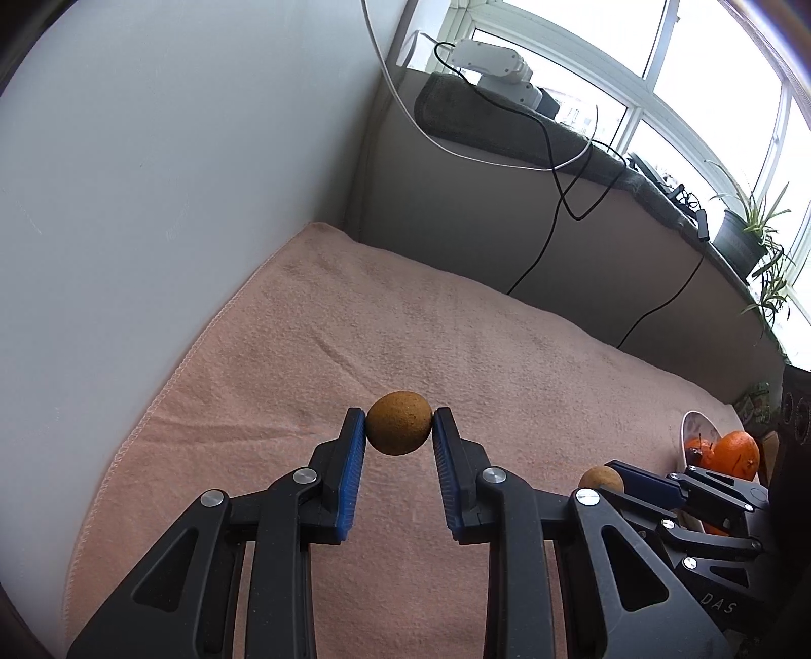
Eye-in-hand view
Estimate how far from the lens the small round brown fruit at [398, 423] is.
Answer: It's 11.0 cm away.
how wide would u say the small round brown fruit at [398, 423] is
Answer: 2.5 cm, roughly.
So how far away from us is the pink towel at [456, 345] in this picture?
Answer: Roughly 23.2 cm from the viewpoint.
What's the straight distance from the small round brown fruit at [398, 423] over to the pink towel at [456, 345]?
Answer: The distance is about 13.2 cm.
